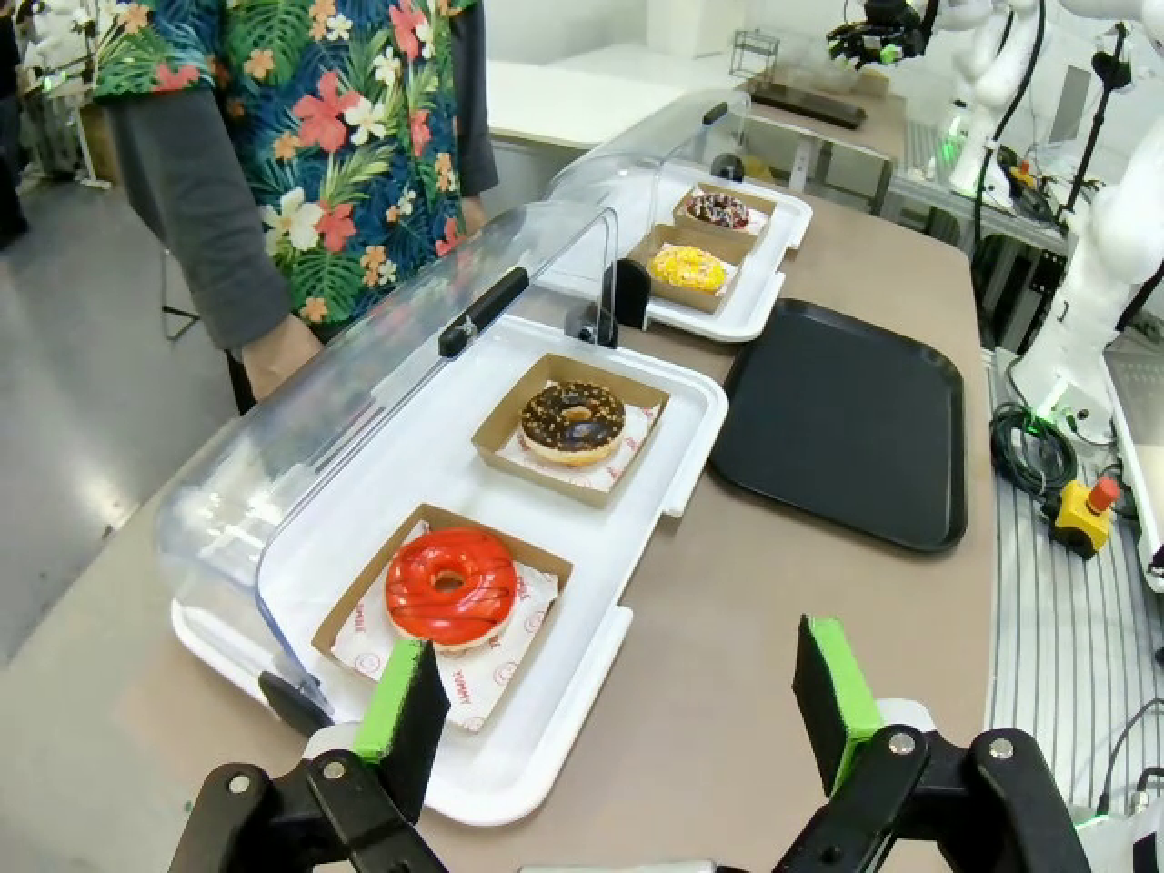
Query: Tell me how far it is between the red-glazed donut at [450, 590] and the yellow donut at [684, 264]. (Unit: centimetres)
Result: 50.9
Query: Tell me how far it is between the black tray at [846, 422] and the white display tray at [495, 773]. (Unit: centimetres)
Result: 48.4
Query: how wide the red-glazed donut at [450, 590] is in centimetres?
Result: 9.1
